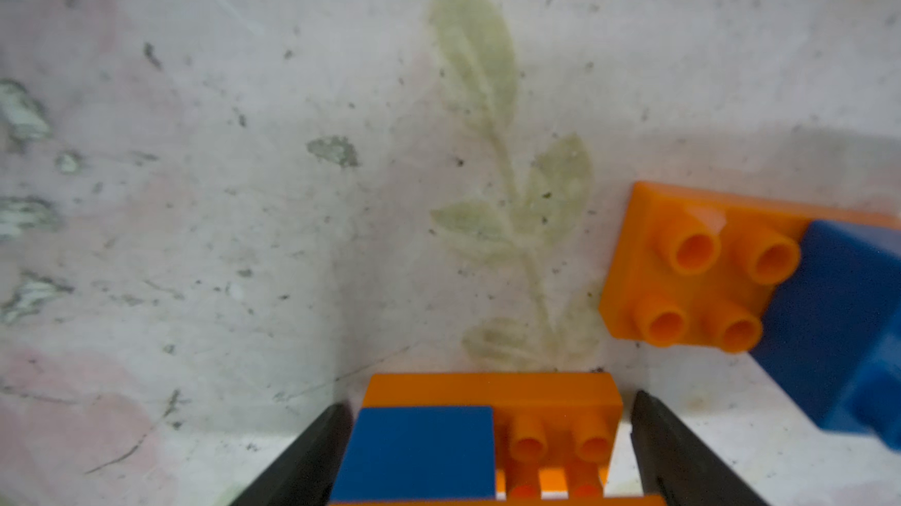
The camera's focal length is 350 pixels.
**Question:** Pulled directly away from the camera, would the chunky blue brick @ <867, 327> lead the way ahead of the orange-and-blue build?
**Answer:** No

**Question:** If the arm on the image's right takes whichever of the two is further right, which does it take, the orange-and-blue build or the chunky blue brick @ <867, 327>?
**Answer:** The chunky blue brick

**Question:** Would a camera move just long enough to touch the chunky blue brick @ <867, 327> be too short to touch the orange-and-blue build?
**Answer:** Yes

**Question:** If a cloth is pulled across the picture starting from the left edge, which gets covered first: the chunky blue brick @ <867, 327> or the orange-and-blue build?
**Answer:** The orange-and-blue build

